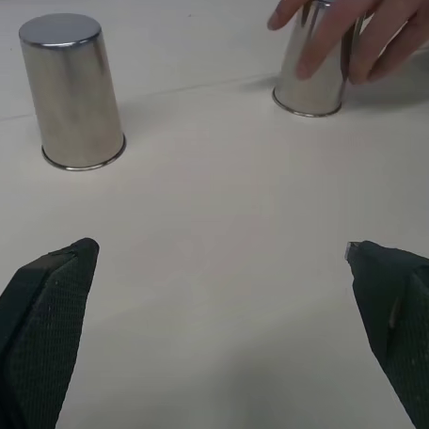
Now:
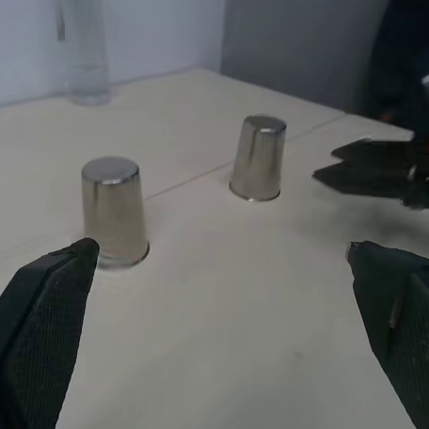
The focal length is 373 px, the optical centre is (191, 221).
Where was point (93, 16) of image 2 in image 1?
out of view
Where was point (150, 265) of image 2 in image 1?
[341, 126]
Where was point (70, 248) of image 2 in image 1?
on the gripper
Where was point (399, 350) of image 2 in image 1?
on the gripper
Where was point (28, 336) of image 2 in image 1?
on the gripper
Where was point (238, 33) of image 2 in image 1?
out of view
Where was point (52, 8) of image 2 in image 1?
out of view
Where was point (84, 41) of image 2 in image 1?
out of view
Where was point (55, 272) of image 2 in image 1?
on the gripper
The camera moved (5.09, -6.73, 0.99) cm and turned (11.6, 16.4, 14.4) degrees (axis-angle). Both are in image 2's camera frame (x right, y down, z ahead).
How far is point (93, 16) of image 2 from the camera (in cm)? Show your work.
Match in image 1: out of view, so can't triangulate
Depth by eye ≈ 56.7 cm
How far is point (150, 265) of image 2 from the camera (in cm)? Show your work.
Match in image 1: (341, 126)
Lens distortion: small
Corrected for the turn = (341, 126) rotated by (-11.6, -16.4, -14.4) degrees = (209, 188)
Shift in y = 188 - 265 = -77 px
Pixels from centre = 188 - 221 = -33 px
Depth = (focal length × move down - pixels from centre × move ahead) / shift = (373 × (-6.73) - (-33) × 0.99) / (-77) = (-2510.29 - (-32.67)) / (-77) = -2477.62 / (-77) = 32.2 cm
